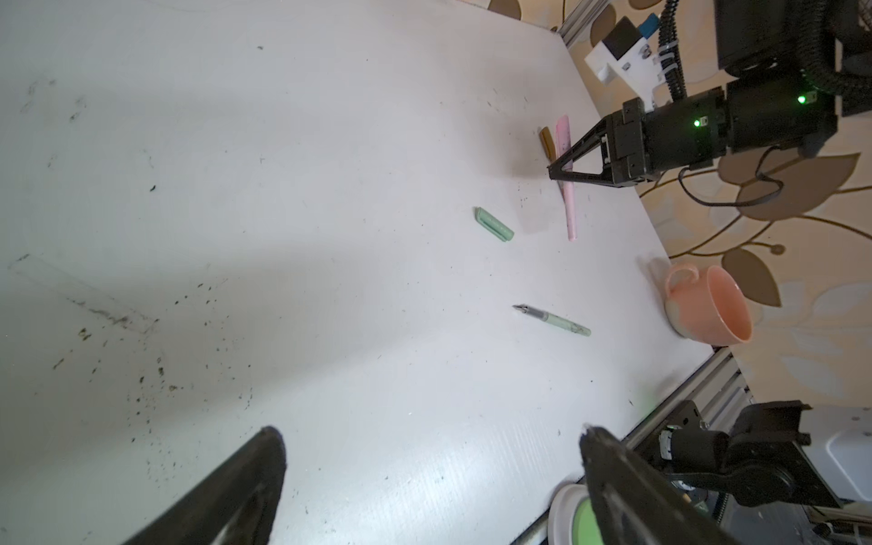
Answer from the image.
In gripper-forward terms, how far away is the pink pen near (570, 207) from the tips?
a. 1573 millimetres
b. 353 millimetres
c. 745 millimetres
b. 353 millimetres
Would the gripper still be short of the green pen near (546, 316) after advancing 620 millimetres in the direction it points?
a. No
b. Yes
a. No
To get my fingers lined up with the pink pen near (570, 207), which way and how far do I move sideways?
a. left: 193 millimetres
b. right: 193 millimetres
b. right: 193 millimetres
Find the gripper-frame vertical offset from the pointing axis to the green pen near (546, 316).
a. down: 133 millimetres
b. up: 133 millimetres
a. down: 133 millimetres
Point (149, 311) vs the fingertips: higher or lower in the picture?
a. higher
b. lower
a. higher
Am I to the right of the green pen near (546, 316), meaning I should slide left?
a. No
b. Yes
a. No
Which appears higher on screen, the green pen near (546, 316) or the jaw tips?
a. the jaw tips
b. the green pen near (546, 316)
b. the green pen near (546, 316)
